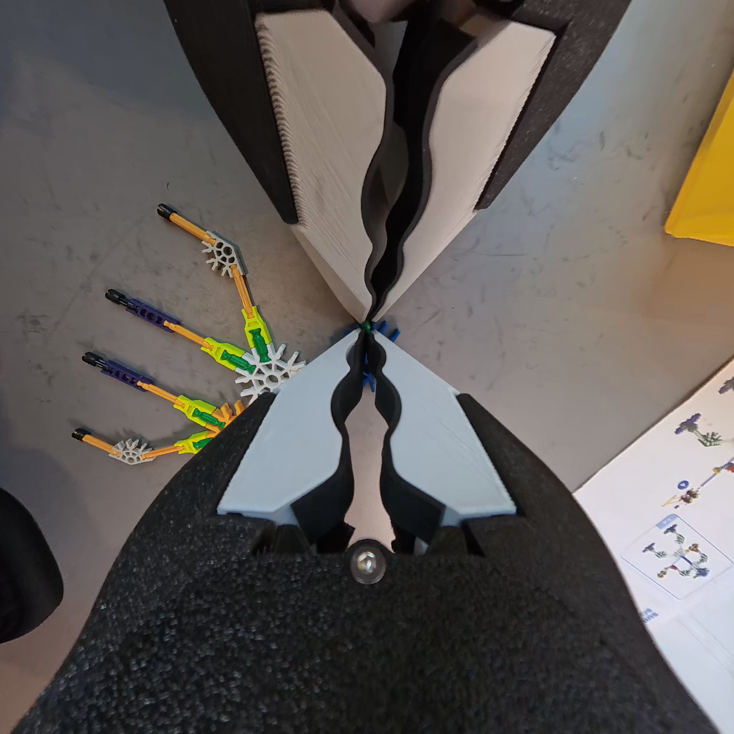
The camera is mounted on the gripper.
Input: If you measured from the camera, would pixel (91, 79) or pixel (706, 505) be closer?
Output: pixel (91, 79)
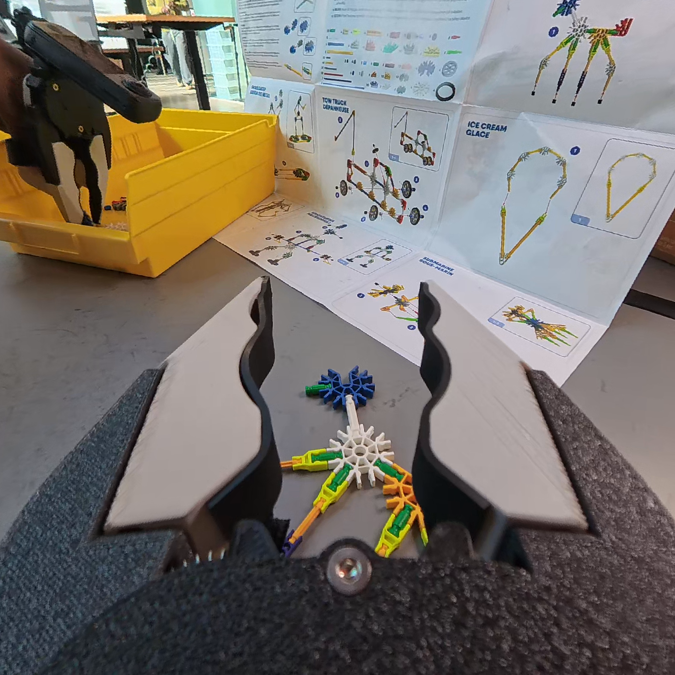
Input: If you measured from the camera, would pixel (633, 455) or pixel (256, 43) be closer?
Output: pixel (633, 455)
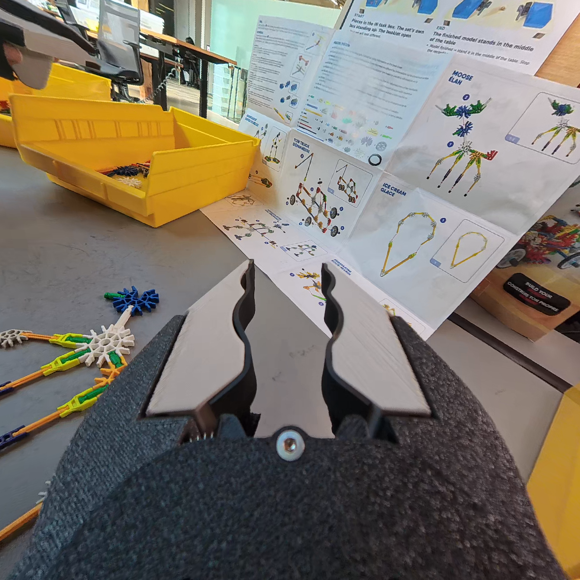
Input: If you measured from the camera, would pixel (20, 373) or pixel (300, 114) be closer?
Output: pixel (20, 373)
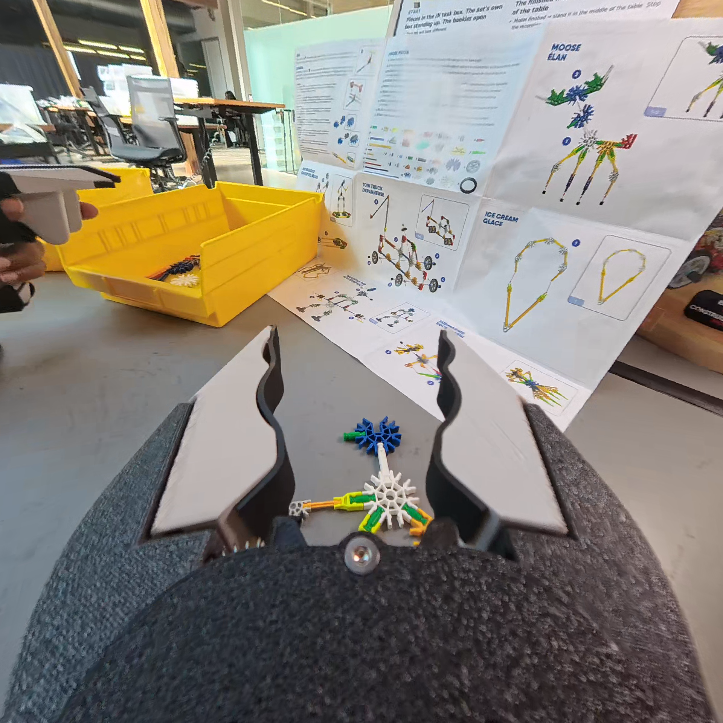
Input: If you measured from the camera, would pixel (394, 29) or pixel (8, 503) be closer?
Output: pixel (8, 503)
